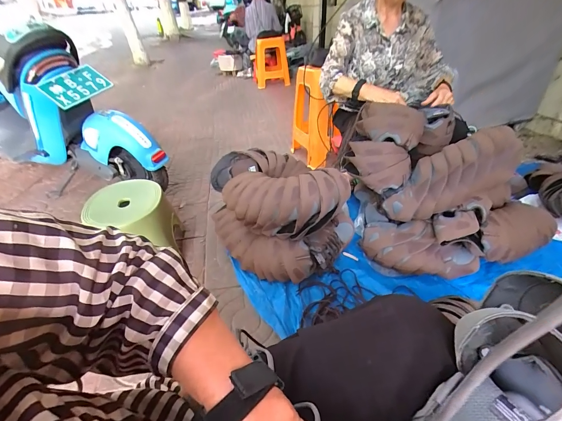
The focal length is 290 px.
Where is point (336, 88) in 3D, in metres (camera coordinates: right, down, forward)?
(0.192, -0.421, 0.981)

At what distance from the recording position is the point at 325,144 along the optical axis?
139.4 cm

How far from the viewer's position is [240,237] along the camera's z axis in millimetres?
908

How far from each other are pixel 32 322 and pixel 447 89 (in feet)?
3.611

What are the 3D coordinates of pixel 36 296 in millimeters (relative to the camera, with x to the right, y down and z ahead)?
(-165, 58, 192)

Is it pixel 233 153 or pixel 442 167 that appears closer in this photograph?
pixel 442 167

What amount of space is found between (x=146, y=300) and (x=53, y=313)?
0.063 metres

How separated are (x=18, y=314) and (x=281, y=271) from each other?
0.664 m

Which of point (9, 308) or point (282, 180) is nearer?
point (9, 308)

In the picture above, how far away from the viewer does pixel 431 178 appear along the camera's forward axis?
0.782 metres

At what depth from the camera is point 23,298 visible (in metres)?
0.187

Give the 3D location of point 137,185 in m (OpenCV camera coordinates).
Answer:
(-0.471, -0.083, 0.936)

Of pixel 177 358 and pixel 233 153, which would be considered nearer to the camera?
pixel 177 358

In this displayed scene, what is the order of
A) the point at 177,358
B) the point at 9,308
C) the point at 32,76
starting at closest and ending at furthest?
the point at 9,308, the point at 177,358, the point at 32,76

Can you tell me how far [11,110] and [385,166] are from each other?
1.716 metres

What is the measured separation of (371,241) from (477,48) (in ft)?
3.782

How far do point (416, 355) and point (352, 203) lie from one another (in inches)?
34.46

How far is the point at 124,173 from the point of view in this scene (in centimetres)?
116.0

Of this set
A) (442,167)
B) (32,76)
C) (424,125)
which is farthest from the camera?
(32,76)

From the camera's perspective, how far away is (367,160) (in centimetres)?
83.3

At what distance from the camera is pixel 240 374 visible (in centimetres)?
23.5

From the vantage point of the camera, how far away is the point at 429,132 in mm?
847

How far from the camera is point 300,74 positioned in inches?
51.85
